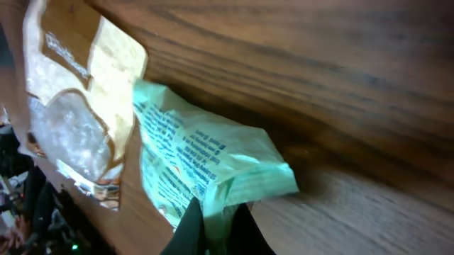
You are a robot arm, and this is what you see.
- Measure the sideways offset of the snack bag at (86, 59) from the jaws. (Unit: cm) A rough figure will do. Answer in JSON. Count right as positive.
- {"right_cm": -11}
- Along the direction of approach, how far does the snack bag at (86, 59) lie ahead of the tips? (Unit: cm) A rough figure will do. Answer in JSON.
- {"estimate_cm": 11}
